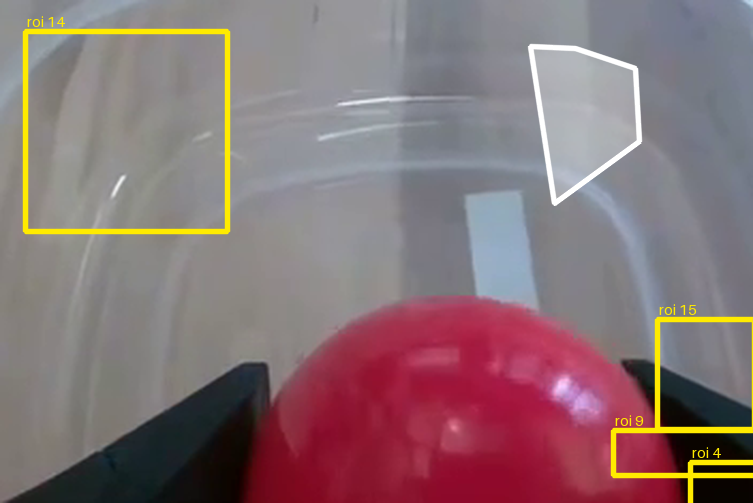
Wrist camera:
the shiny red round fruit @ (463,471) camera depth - 2.8 inches
